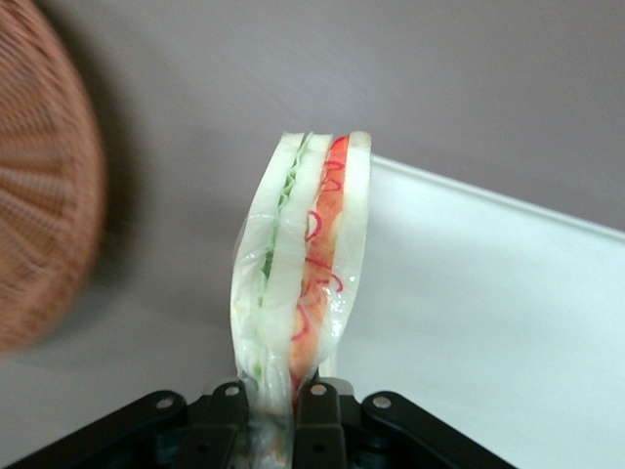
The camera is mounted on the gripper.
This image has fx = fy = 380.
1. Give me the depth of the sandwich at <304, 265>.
about 13.6 centimetres
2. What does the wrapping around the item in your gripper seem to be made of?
Clear plastic film
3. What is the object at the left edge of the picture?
It is a round, brown woven basket, only partly in view.
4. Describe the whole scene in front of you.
Your black gripper is holding a sandwich in clear wrapping, with green and reddish-orange fillings between white slices of bread. Behind it is a plain grey surface with part of a brown woven item on the left and a flat, whitish panel-like object on the right.
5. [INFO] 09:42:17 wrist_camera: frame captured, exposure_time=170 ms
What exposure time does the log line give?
170 ms
